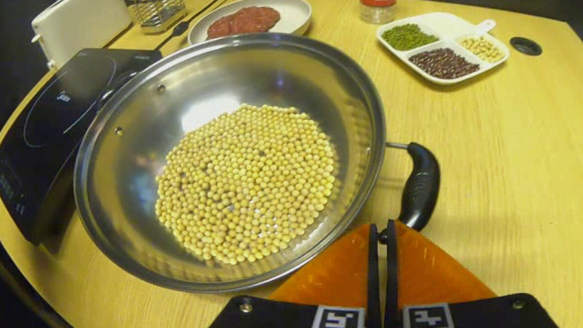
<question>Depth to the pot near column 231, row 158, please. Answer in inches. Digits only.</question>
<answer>10.2</answer>
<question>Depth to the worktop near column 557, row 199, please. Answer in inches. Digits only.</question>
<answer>6.9</answer>
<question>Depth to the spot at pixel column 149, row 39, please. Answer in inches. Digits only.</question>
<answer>19.3</answer>
